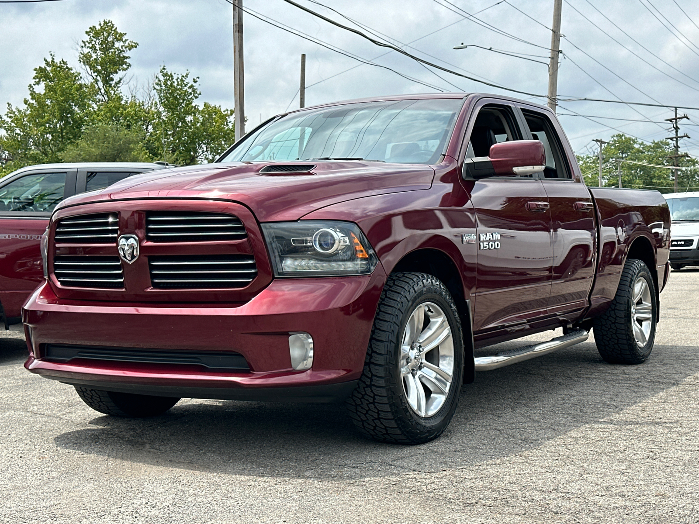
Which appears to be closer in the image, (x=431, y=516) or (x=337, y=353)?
(x=431, y=516)

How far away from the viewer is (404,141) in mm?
5125

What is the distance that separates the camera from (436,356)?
445 centimetres

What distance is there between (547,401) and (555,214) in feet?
4.16

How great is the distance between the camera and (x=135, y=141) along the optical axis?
60156 millimetres

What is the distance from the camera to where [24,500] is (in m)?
3.46

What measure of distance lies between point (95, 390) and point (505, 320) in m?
2.51

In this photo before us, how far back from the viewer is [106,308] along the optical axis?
4.05m

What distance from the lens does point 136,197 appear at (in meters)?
4.03

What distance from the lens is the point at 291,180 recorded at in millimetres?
4062

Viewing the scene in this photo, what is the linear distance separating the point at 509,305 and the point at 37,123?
63.8 metres

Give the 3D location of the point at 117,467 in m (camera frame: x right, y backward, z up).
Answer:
(-1.08, -3.92, -0.96)

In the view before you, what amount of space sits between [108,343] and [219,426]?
998 mm

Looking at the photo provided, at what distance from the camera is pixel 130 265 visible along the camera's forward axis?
400 cm

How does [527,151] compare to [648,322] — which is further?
[648,322]

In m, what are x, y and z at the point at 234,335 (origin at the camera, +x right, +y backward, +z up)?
(-0.51, -3.72, -0.32)

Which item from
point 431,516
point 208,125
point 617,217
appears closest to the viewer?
point 431,516

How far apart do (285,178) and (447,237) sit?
0.97 meters

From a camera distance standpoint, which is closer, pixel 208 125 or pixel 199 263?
pixel 199 263

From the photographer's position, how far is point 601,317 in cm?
695

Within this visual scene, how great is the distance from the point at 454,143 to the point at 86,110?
64618mm

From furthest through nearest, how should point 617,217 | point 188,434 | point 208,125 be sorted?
point 208,125
point 617,217
point 188,434

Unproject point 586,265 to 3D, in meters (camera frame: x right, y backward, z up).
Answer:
(1.75, -6.21, -0.02)
